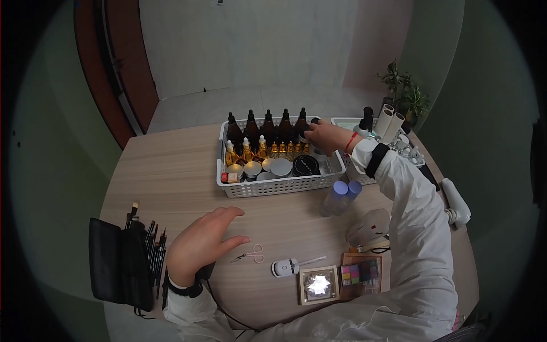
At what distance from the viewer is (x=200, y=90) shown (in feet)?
7.58

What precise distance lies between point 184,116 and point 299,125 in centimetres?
181.9

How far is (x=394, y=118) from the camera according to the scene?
0.52 meters

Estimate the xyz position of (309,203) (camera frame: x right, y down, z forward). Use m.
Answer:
(0.086, 0.109, 0.471)

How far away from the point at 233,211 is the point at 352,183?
256mm

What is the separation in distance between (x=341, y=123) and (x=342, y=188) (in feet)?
1.04

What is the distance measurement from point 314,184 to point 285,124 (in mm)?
204

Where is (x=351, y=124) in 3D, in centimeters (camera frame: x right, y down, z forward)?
(26.3, -13.9, 58.1)

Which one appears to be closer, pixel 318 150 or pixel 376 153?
pixel 376 153

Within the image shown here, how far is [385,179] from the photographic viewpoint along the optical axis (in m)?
0.27

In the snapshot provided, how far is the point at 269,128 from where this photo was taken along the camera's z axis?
0.53 m

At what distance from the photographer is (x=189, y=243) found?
0.601 ft

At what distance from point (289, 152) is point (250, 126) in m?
0.15

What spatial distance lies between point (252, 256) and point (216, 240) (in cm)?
20.2

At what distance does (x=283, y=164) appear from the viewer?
439mm

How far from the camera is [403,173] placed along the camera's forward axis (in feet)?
0.79

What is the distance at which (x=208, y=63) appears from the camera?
7.069 ft

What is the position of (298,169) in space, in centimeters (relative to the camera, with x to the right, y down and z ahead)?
(5.2, 1.5, 44.9)

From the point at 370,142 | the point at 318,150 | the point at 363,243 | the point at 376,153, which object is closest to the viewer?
the point at 376,153

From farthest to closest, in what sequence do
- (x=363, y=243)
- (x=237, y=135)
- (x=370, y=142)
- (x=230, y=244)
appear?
1. (x=237, y=135)
2. (x=363, y=243)
3. (x=370, y=142)
4. (x=230, y=244)

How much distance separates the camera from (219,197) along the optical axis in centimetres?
46.9

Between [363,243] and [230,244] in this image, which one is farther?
[363,243]
